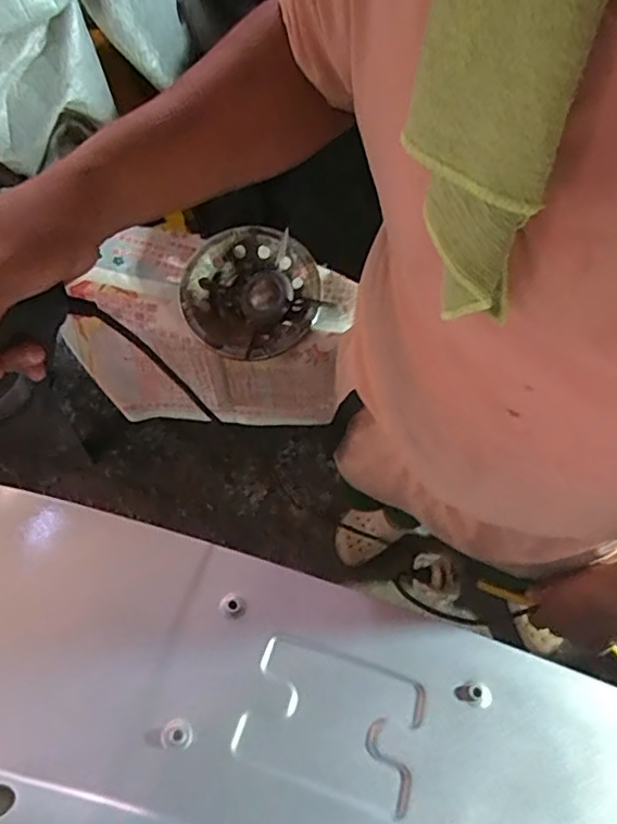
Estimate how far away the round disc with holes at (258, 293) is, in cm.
90.5
